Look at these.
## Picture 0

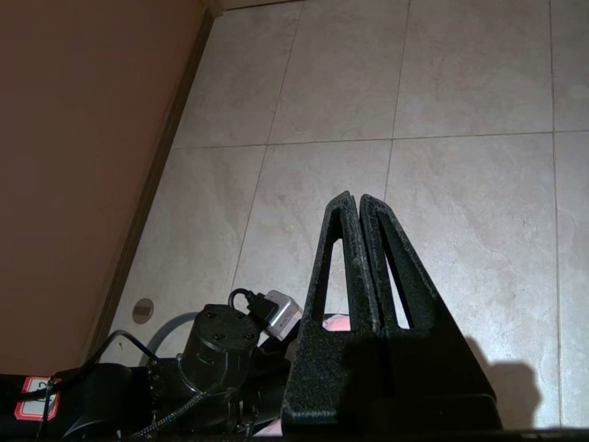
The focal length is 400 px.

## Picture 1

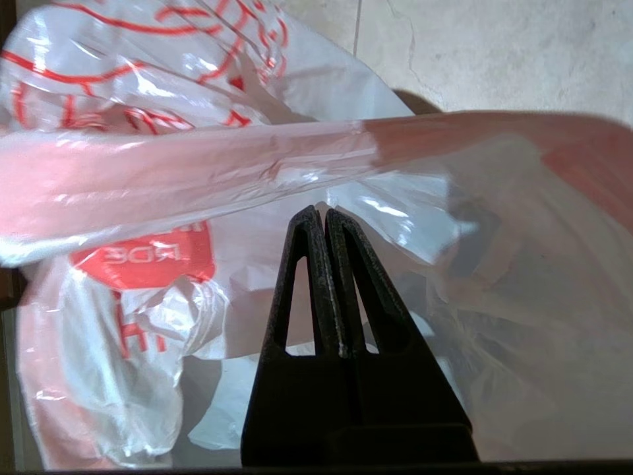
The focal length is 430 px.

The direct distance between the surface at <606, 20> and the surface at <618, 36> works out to 2 cm.
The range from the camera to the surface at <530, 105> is 46 cm.
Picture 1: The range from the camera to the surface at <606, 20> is 43 cm.
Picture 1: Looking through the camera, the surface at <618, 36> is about 42 cm away.
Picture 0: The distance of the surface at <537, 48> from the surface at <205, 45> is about 83 cm.
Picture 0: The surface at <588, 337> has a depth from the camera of 55 cm.
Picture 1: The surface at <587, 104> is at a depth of 44 cm.
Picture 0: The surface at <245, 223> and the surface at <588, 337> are 64 cm apart.
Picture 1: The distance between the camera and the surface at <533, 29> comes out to 45 cm.
